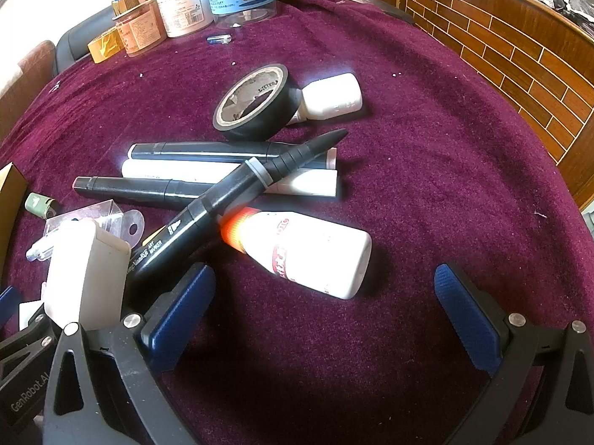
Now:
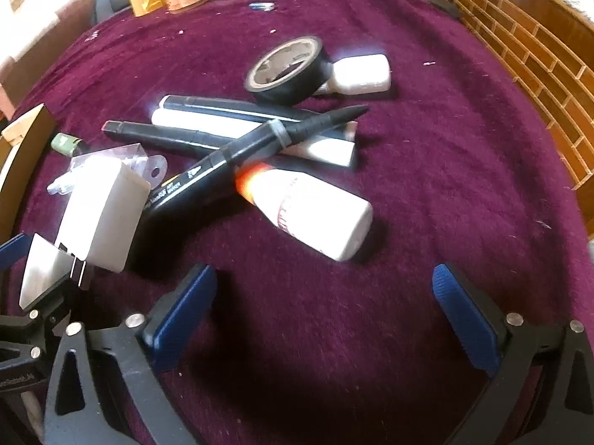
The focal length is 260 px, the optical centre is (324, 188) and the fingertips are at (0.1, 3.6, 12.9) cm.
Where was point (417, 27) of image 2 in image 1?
[378, 39]
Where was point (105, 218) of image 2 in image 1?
[89, 287]
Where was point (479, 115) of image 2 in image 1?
[455, 119]
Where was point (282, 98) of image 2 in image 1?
[255, 133]
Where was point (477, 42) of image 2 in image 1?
[438, 45]
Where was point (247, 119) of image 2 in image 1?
[222, 161]
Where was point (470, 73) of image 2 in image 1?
[439, 78]
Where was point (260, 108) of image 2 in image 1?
[233, 147]
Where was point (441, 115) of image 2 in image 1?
[418, 126]
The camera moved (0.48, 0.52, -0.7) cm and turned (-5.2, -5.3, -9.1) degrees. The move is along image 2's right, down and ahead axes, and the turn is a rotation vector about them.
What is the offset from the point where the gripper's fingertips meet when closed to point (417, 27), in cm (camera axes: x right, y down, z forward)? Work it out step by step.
Match in image 1: (378, 39)
Lens distortion: too large to triangulate
Depth by eye ≈ 20.5 cm
Right of the camera ≈ 9.1 cm
Down from the camera ≈ -15.7 cm
From the fingertips = (right, down, depth) - fingertips = (9.1, -15.7, 20.5) - (0.1, 3.6, 12.9) = (9.0, -19.3, 7.6) cm
Is that point where the fingertips would close? no
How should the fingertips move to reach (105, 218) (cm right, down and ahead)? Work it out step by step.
Match in image 1: (89, 287)
Lens distortion: too large to triangulate
Depth by eye ≈ 7.8 cm
Right of the camera ≈ -9.0 cm
Down from the camera ≈ 1.2 cm
From the fingertips = (right, down, depth) - fingertips = (-9.0, 1.2, 7.8) - (0.1, 3.6, 12.9) = (-9.1, -2.4, -5.1) cm
Is that point where the fingertips would close? no
